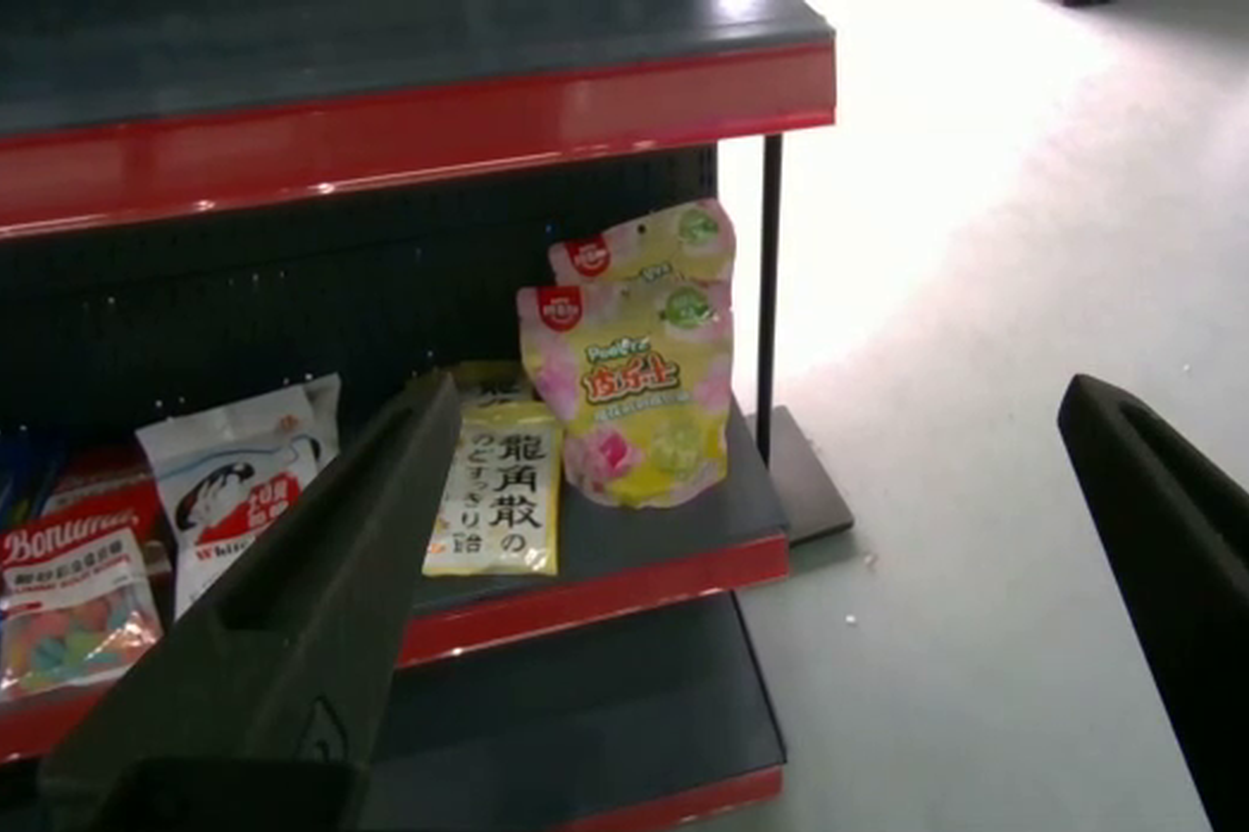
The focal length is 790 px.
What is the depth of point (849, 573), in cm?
128.7
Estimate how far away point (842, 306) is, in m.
1.72
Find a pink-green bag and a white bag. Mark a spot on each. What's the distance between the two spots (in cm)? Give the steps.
Pink-green bag: pixel (625, 358), depth: about 64.3 cm
White bag: pixel (234, 489), depth: about 69.0 cm
Difference in the image plane: about 36.7 cm
Depth difference = 69.0 - 64.3 = 4.7 cm
Straight-line distance = sqrt(difference in the image plane^2 + depth difference^2) = sqrt(36.7^2 + 4.7^2) = 37.0 cm
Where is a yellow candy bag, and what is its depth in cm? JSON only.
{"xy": [504, 489], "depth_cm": 71.5}
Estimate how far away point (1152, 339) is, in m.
1.69
